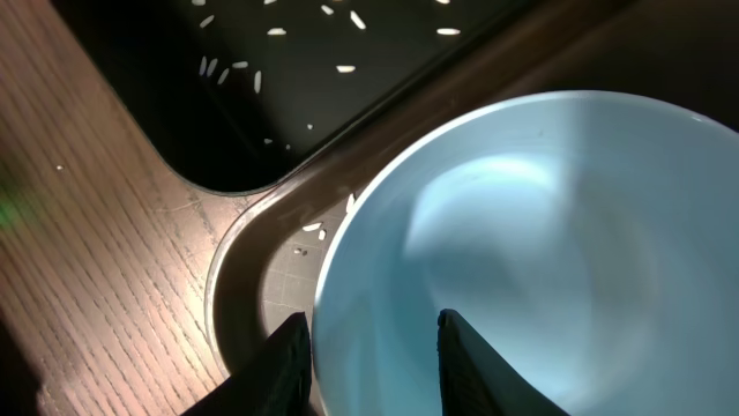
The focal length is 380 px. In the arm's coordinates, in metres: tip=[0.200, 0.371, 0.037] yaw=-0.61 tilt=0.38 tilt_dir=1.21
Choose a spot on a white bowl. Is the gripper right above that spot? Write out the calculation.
White bowl: pixel (554, 232)
Spot straight below the gripper: (378, 291)
Offset right in the picture: about 0.060 m
Offset up in the picture: about 0.025 m
Picture right, in the arm's axes = (cos(yaw), sin(yaw)) = (cos(-0.61), sin(-0.61)) = (0.820, -0.573)
Picture up, in the arm's axes = (-sin(yaw), cos(yaw)) = (0.573, 0.820)
Move = offset right * picture right + offset up * picture up = 0.060 * (0.820, -0.573) + 0.025 * (0.573, 0.820) = (0.064, -0.014) m
Target = tip + move = (0.200, 0.371) + (0.064, -0.014) = (0.264, 0.357) m
Length of the move = sqrt(0.064^2 + (-0.014)^2) = 0.066 m
Lined up (within 0.02 m)? 0.066 >= 0.02, so no
